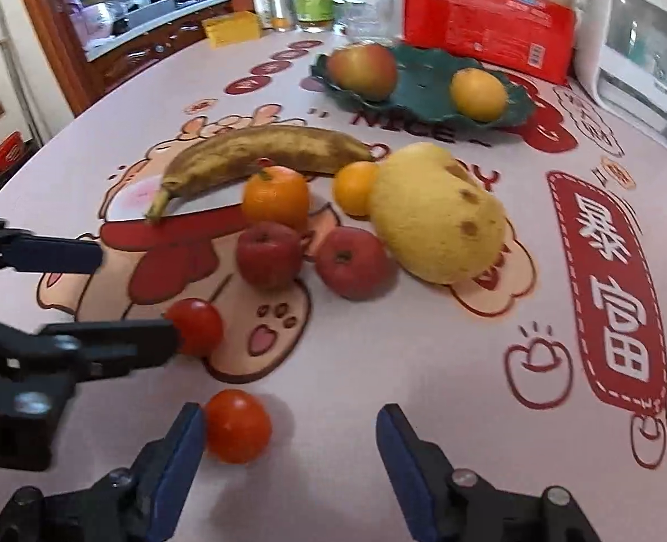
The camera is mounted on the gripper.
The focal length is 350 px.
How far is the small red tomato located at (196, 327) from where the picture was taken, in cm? Around 14.1 centimetres.
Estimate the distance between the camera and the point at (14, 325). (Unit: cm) Around 16.6 centimetres.
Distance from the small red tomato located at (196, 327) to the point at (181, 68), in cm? Around 53.2 centimetres.
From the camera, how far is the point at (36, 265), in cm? Around 12.3 centimetres.
